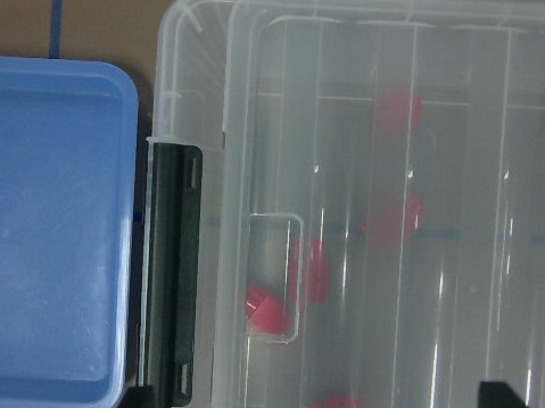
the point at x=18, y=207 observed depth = 51.5 centimeters
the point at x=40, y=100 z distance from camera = 51.1 centimeters
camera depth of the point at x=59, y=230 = 51.5 centimeters
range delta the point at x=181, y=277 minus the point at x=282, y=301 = -9.9 centimeters
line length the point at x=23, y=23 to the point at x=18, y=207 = 17.9 centimeters
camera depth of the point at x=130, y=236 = 49.2 centimeters
